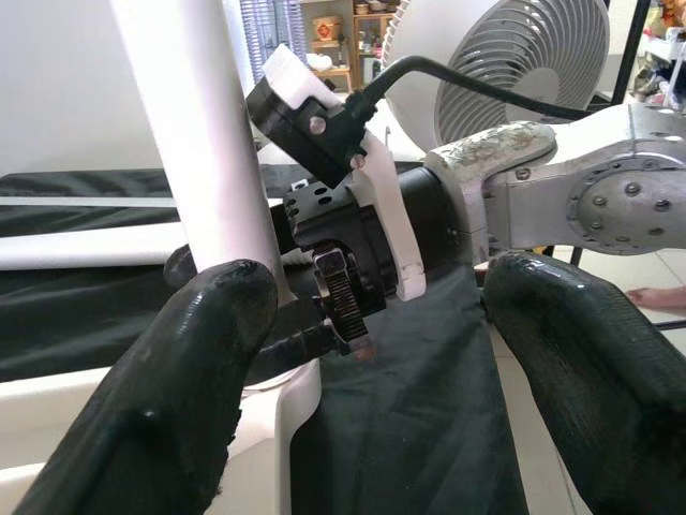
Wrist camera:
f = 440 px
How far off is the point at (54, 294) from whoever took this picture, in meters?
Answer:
Depth: 0.375 m.
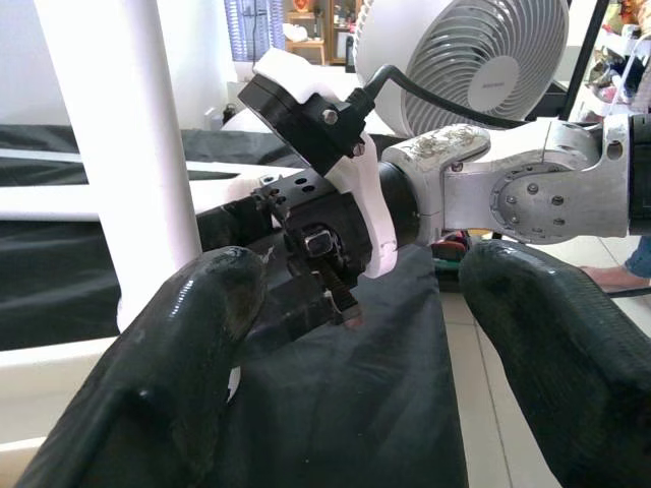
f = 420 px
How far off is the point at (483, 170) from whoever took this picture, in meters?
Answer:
Depth: 0.215 m.
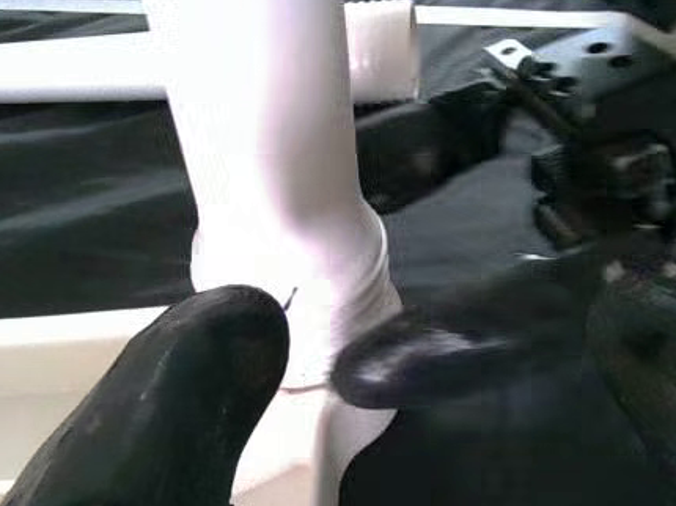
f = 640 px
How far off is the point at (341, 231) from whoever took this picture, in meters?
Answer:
Depth: 0.173 m.
